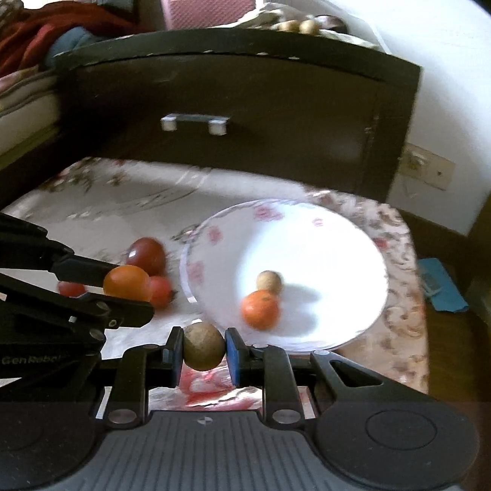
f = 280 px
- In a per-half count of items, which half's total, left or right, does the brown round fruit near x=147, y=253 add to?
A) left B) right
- A) left
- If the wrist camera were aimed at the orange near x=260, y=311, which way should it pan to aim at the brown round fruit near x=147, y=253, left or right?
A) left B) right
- A) left
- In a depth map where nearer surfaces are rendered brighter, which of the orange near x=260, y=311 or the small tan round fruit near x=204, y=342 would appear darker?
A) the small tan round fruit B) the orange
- B) the orange
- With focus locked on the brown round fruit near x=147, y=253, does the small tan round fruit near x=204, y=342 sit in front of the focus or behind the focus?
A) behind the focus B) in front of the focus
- B) in front of the focus
